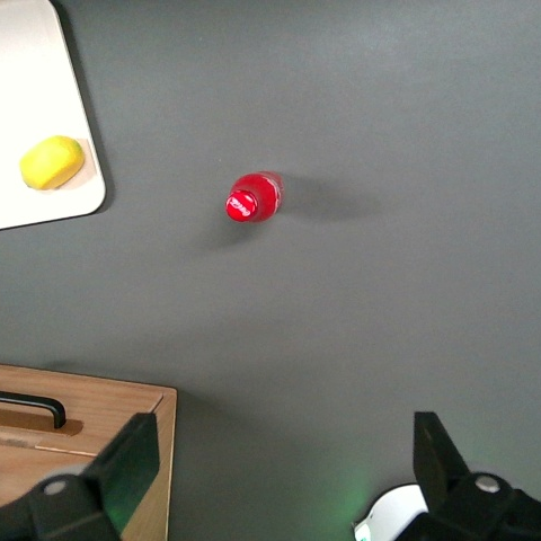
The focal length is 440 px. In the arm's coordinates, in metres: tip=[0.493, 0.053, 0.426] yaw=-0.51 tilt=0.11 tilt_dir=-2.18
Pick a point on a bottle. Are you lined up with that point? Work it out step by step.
Bottle: at (256, 192)
Where the gripper would land: (305, 236)
Gap right in the image ≈ -0.043 m
Gap up in the image ≈ 0.065 m
Image right, in the arm's axes = (cos(yaw), sin(yaw)) = (cos(-0.51), sin(-0.51)) = (0.873, -0.488)
Image up, in the arm's axes = (-sin(yaw), cos(yaw)) = (0.488, 0.873)
Move = gap right × image right + gap up × image up = -0.043 × (0.873, -0.488) + 0.065 × (0.488, 0.873) = (-0.006, 0.078) m
New position = tip + move = (0.493, 0.053) + (-0.006, 0.078) = (0.487, 0.131) m
Length of the move = √((-0.006)² + 0.078²) = 0.078 m
Lined up (within 0.02 m)? 0.078 ≥ 0.02, so no
